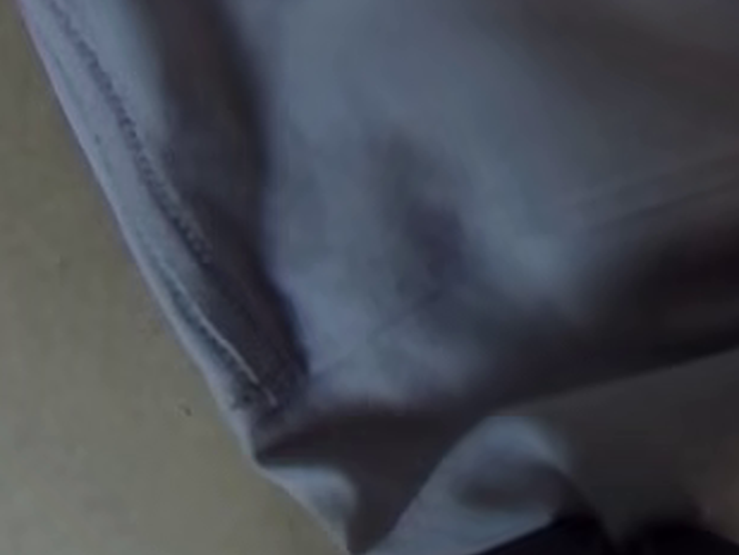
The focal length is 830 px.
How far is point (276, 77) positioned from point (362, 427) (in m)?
0.059

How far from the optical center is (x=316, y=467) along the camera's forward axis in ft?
0.451

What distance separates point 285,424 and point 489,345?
1.49 inches

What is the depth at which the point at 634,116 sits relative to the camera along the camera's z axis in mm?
119

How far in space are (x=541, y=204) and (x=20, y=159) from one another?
100mm

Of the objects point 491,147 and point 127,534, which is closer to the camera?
point 491,147

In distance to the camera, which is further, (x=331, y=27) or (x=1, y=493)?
(x=1, y=493)

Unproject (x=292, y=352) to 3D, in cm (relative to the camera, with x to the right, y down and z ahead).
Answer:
(-1.3, 1.2, 13.9)

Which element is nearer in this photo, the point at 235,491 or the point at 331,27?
the point at 331,27

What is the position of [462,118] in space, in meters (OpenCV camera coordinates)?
(0.014, -0.024, 0.125)

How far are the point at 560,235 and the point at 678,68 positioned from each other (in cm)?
3.2

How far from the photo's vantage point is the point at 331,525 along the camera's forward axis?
0.464 feet

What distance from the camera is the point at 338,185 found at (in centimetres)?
13.2

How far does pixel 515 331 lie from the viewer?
128 millimetres

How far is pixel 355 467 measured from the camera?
136mm

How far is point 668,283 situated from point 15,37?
0.429 feet

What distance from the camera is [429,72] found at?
0.409 ft

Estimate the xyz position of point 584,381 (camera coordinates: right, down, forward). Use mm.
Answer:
(33, 16, 126)

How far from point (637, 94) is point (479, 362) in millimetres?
49

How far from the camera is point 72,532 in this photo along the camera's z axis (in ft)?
0.523

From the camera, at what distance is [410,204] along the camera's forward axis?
0.426 feet
